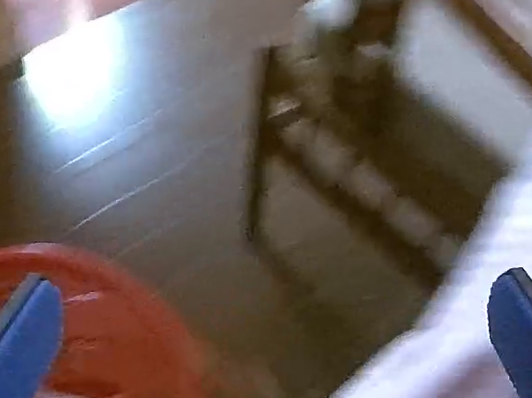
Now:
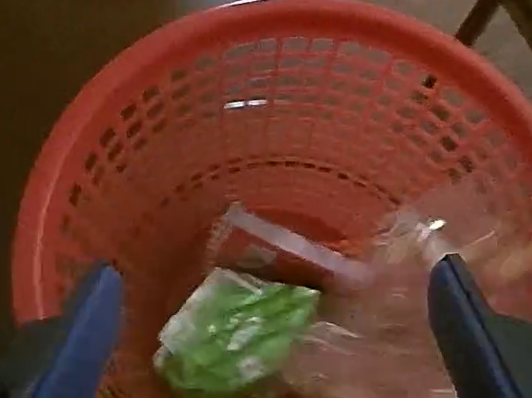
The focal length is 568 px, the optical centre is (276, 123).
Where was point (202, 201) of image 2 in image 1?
out of view
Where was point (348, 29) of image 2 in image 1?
[17, 261]
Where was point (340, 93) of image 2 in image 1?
hidden
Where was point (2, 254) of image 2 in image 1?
out of view
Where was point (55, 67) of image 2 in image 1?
out of view
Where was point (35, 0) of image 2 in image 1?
out of view
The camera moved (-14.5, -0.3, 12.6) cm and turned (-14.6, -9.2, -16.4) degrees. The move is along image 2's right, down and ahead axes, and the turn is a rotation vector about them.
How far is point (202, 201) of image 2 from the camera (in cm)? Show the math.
In image 1: out of view, so can't triangulate
Depth ~ 26.2 cm
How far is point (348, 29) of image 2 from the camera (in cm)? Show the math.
In image 1: (17, 261)
Lens distortion: too large to triangulate
Depth ~ 23.1 cm
